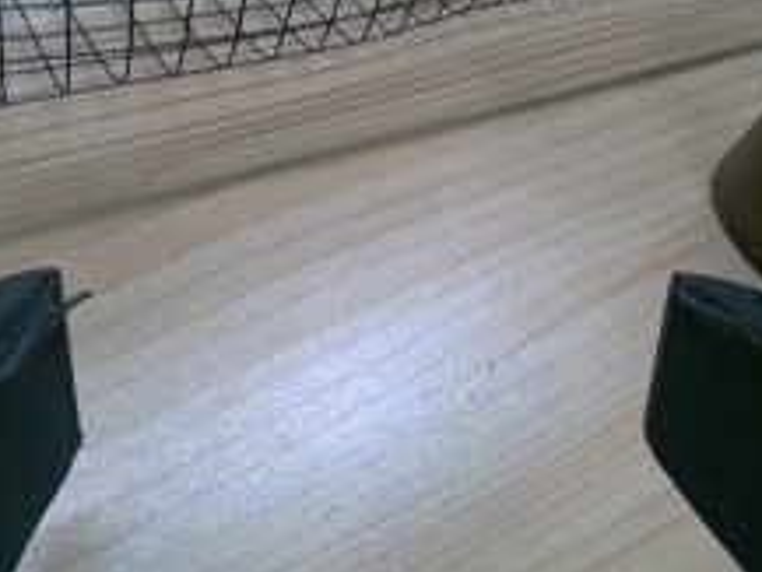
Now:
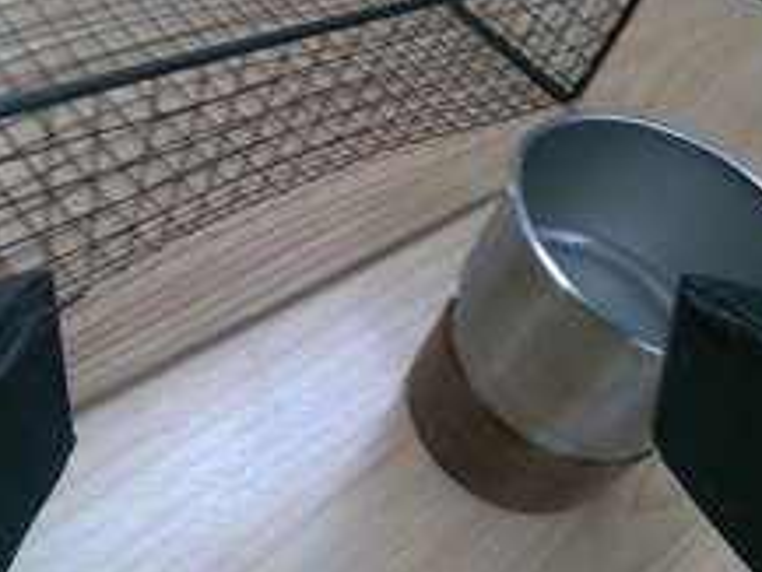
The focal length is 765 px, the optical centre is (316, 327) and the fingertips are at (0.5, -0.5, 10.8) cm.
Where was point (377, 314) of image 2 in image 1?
[675, 119]
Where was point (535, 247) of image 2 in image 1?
out of view
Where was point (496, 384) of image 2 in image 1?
out of view
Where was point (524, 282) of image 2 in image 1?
out of view
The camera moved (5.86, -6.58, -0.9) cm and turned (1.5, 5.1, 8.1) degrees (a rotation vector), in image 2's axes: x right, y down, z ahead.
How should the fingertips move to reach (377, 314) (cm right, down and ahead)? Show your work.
Same point in image 1: (675, 119)
Lens distortion: small
With the camera's turn undone = (675, 119) rotated by (-1.5, -5.1, -8.1) degrees = (563, 105)
Shift in y = 105 − 314 = -209 px
Pixels from centre = 105 − 327 = -222 px
Depth = (focal length × move down − pixels from centre × move ahead) ÷ shift = (765 × (-6.58) − (-222) × (-0.9)) ÷ (-209) = (-5033.7 − 199.8) ÷ (-209) = -5233.5 ÷ (-209) = 25.0 cm
Right of the camera = (x − centre x) × depth ÷ focal length = (377 − 316) × 25.0 ÷ 765 = 2.0 cm
Down from the camera = (y − centre y) × depth ÷ focal length = (314 − 327) × 25.0 ÷ 765 = -0.4 cm
Offset = (right, down, depth) − fingertips = (2.0, -0.4, 25.0) − (0.5, -0.5, 10.8) = (1.5, 0.1, 14.2) cm
Between the fingers? no
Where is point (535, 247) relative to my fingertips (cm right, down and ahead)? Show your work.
Same point in image 1: out of view, so can't triangulate
Depth ≈ 15.7 cm
Right of the camera = (x − centre x) × depth ÷ focal length = (535 − 316) × 15.7 ÷ 765 = 4.5 cm
Down from the camera = (y − centre y) × depth ÷ focal length = (247 − 327) × 15.7 ÷ 765 = -1.6 cm
Offset = (right, down, depth) − fingertips = (4.5, -1.6, 15.7) − (0.5, -0.5, 10.8) = (4.0, -1.1, 4.9) cm
Between the fingers? no
